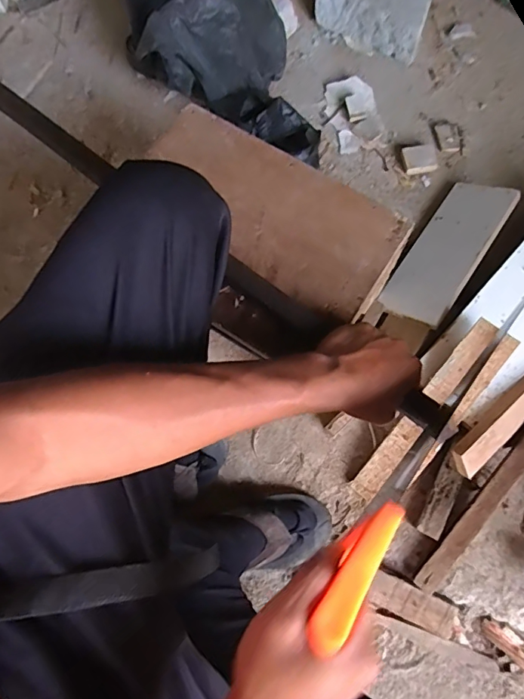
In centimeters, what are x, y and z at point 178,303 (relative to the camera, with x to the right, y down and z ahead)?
(-6.7, -3.7, 38.5)

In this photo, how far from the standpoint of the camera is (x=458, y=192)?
75.2 cm

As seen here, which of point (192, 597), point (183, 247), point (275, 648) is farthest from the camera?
point (192, 597)

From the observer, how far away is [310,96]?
839mm

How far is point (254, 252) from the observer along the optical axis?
1.736ft

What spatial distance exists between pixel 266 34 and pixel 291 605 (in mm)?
795

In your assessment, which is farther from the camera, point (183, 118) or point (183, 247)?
point (183, 118)

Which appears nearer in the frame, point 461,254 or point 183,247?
point 183,247

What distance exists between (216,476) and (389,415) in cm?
29.6

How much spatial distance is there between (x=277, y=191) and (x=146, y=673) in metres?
0.474

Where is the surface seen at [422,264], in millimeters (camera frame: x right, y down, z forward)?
(247, -131, 715)

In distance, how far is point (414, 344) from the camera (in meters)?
0.672

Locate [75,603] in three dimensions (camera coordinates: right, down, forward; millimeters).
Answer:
(-129, 176, 332)

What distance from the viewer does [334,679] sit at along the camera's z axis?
271 millimetres

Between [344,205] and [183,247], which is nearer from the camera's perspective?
[183,247]

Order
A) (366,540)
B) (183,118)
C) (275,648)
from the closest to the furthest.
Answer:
1. (275,648)
2. (366,540)
3. (183,118)

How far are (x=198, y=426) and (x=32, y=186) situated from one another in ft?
2.232

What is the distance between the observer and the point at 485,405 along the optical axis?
0.624 meters

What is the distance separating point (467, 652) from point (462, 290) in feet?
1.608

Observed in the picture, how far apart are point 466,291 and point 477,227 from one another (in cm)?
10.8

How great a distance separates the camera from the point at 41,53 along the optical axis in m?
0.900

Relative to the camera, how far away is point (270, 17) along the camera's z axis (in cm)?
75.2

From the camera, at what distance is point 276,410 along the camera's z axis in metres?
0.369
